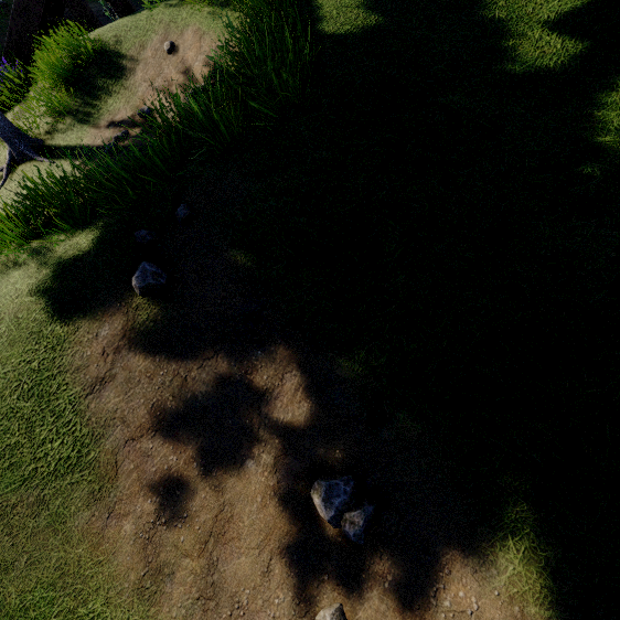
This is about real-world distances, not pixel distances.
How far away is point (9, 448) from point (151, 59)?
6.00m

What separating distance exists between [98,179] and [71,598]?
3.69 metres

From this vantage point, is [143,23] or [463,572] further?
[143,23]

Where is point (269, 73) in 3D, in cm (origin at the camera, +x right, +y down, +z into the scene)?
(-44, -255, 367)

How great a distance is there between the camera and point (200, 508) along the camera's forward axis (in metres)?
2.63

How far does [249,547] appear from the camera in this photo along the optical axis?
8.01 ft

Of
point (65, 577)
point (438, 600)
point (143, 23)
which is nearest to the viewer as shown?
point (438, 600)

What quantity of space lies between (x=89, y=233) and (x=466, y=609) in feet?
14.0

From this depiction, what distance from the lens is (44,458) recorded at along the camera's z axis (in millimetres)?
2921

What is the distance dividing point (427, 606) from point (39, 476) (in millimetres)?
3003

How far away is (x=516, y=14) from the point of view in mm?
3854

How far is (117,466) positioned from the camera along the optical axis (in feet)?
9.32

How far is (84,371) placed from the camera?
10.2ft

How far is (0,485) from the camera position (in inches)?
114

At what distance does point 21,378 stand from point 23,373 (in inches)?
2.0

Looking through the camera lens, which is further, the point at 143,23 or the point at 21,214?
the point at 143,23

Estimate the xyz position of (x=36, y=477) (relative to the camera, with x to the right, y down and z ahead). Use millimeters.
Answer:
(-2258, 1373, 2885)

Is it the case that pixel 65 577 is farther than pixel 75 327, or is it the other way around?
pixel 75 327

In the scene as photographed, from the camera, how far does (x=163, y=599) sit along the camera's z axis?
2458 millimetres

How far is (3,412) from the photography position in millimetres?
3071

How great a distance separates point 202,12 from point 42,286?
4.98 meters

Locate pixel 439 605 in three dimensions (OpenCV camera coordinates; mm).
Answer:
(676, 1549, 1969)

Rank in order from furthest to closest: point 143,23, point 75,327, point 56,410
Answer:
point 143,23
point 75,327
point 56,410
